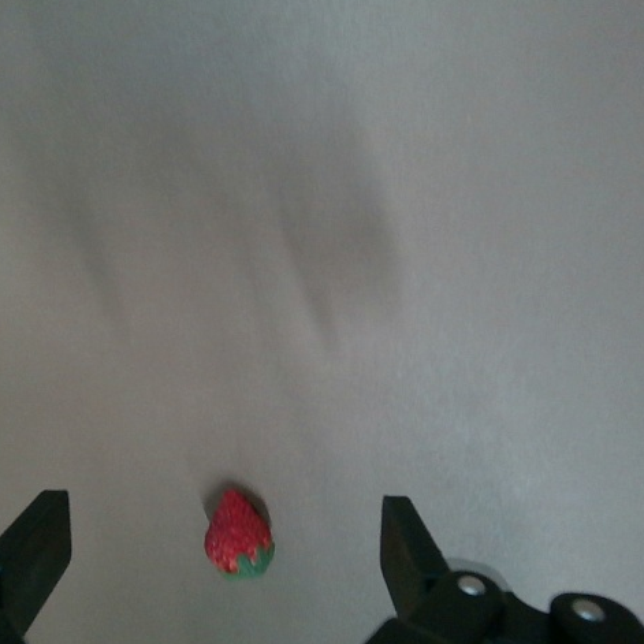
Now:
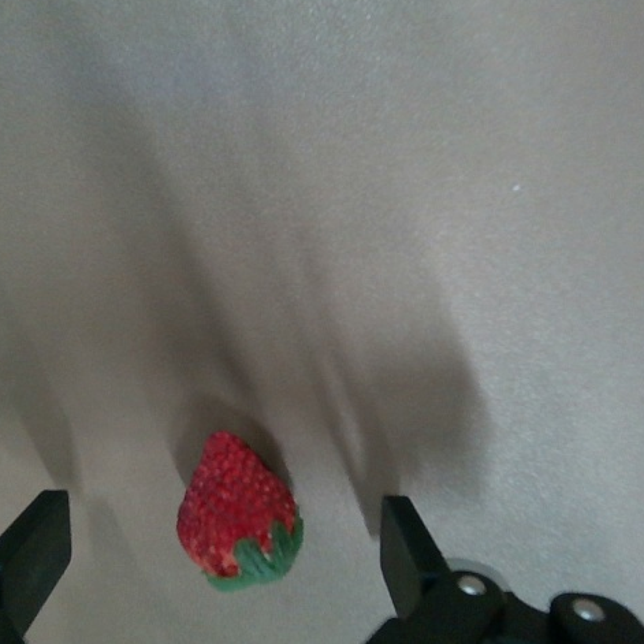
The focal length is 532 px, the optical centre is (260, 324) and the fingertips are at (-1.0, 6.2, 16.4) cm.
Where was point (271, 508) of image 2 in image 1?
[257, 537]
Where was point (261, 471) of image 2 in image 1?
[253, 515]
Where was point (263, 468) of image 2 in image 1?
[254, 513]
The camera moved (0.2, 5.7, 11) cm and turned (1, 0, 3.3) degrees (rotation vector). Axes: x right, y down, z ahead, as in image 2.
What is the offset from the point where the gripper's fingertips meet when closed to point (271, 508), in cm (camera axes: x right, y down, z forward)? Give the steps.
Match in image 1: (257, 537)
Lens distortion: small
With the camera's turn undone = (257, 537) rotated by (-1, 0, -3.3) degrees = (270, 548)
Shift in y = 548 - 508 = 40 px
Pixels from centre = 548 - 324 = 224 px
Depth = (focal length * move down - pixels from centre * move ahead) / shift = (532 * 5.7 - 224 * 11) / 40 = (3032.4 - 2464) / 40 = 568.4 / 40 = 14.2 cm
Right of the camera = (x - centre x) * depth / focal length = (271 - 260) * 14.2 / 532 = 0.3 cm
Down from the camera = (y - centre y) * depth / focal length = (508 - 324) * 14.2 / 532 = 4.9 cm
From the fingertips = (right, down, depth) - fingertips = (0.3, 4.9, 14.2) - (-1.0, 6.2, 16.4) = (1.3, -1.3, -2.2) cm
If I closed now, would that point be between the fingertips? maybe
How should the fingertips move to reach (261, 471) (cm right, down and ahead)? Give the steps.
Match in image 1: (253, 515)
Lens distortion: small
With the camera's turn undone = (253, 515) rotated by (-1, 0, -3.3) degrees = (264, 526)
Shift in y = 526 - 471 = 55 px
Pixels from centre = 526 - 324 = 202 px
Depth = (focal length * move down - pixels from centre * move ahead) / shift = (532 * 5.7 - 202 * 11) / 55 = (3032.4 - 2222) / 55 = 810.4 / 55 = 14.7 cm
Right of the camera = (x - centre x) * depth / focal length = (261 - 260) * 14.7 / 532 = 0.0 cm
Down from the camera = (y - centre y) * depth / focal length = (471 - 324) * 14.7 / 532 = 4.1 cm
From the fingertips = (right, down, depth) - fingertips = (0.0, 4.1, 14.7) - (-1.0, 6.2, 16.4) = (1.0, -2.1, -1.7) cm
If I closed now, would that point be between the fingertips? no
